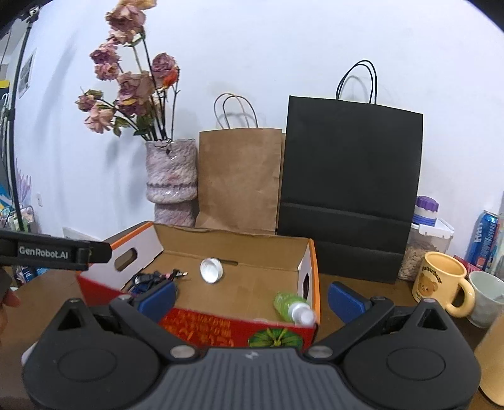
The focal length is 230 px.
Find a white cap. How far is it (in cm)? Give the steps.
Pixel: (210, 268)
Opposite edges: (211, 258), (211, 283)
Size in the image = 283 - 258 = 25 px
True size ≈ 4.4 cm
Distance = focal length * true size / size in the image = 230 * 4.4 / 25 = 40.5 cm
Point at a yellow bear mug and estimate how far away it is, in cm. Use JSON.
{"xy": [441, 273], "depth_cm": 28.9}
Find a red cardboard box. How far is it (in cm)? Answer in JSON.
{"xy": [233, 311], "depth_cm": 33.5}
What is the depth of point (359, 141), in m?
0.355
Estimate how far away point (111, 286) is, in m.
0.326
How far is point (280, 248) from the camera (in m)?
0.433
